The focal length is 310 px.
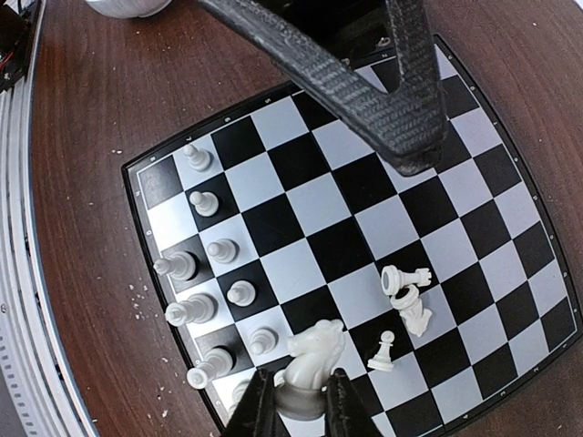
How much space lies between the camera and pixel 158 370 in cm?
20.1

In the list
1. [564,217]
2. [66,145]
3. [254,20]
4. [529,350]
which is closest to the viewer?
[254,20]

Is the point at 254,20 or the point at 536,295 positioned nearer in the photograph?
the point at 254,20

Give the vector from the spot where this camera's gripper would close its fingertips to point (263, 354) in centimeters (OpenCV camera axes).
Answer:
(-2.2, 3.3, 8.9)

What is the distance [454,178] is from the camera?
188mm

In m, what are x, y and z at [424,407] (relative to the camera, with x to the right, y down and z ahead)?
(0.084, 0.126, 0.164)

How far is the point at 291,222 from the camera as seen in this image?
19.3 cm

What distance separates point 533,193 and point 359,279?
14.5cm

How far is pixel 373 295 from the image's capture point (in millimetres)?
181

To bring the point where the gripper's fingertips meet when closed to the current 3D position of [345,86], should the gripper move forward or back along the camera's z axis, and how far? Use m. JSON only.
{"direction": "back", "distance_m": 0.024}

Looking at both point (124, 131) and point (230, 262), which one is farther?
point (124, 131)

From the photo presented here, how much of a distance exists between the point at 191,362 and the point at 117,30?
1.142 ft

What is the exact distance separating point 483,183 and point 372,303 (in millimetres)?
112

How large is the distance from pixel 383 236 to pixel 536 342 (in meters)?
0.144

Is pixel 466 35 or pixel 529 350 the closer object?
pixel 529 350

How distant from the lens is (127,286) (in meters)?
0.214

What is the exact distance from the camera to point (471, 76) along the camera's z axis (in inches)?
7.78

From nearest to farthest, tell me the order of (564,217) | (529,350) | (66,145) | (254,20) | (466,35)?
(254,20), (529,350), (564,217), (466,35), (66,145)

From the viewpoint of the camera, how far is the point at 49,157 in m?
0.247

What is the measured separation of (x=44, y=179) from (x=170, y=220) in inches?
7.13

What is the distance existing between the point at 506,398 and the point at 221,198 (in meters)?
0.247

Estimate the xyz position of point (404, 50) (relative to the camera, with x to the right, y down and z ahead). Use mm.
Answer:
(26, -39, 63)

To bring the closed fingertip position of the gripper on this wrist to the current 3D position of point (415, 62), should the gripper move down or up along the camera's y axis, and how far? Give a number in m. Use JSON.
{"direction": "up", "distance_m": 0.091}

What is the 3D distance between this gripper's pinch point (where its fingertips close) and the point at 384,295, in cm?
10.2

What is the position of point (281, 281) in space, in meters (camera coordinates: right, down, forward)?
(-0.009, 0.040, 0.187)

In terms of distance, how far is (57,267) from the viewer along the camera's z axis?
0.224 meters

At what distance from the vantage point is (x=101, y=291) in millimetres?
216
